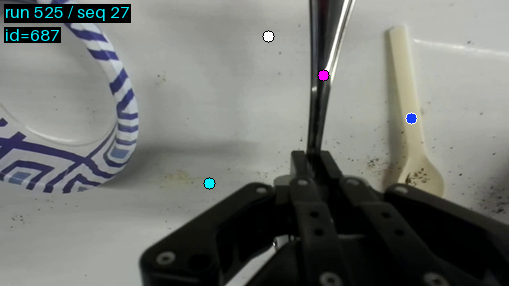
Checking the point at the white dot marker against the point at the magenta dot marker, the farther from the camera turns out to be the point at the white dot marker.
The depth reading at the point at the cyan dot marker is 25.0 cm.
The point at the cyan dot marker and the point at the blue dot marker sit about 16.3 cm from each other.
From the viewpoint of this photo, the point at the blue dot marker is 20.0 cm away.
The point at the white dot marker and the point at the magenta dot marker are 6.1 cm apart.
